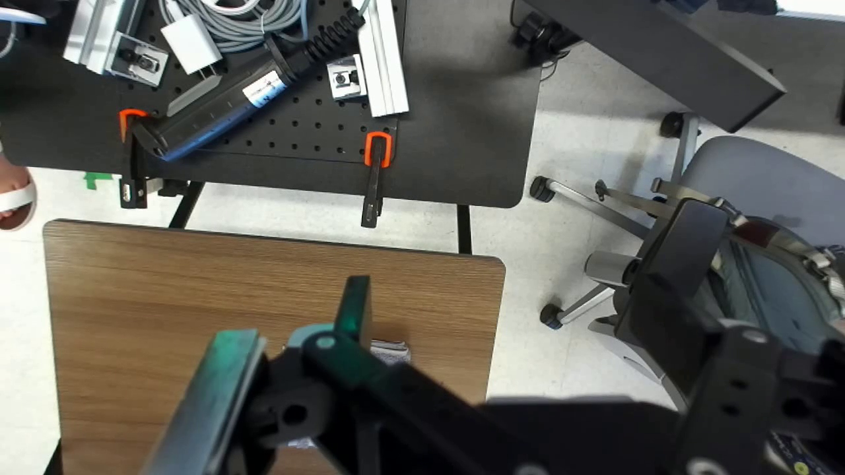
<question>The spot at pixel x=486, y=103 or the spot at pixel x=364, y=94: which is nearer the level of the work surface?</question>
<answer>spot at pixel x=486, y=103</answer>
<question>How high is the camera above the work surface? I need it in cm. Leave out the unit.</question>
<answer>63.6</answer>
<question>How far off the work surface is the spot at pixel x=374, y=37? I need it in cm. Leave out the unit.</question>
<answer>2.7</answer>
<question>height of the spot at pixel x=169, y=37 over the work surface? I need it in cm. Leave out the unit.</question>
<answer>3.6</answer>
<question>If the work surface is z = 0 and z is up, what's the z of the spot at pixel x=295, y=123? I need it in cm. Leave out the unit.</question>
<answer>0.0</answer>
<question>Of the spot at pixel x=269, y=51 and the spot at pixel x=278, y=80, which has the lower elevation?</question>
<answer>spot at pixel x=269, y=51</answer>
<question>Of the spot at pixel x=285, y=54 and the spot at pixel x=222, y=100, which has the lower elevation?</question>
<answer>spot at pixel x=285, y=54</answer>
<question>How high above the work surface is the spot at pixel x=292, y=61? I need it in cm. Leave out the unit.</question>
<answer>3.6</answer>
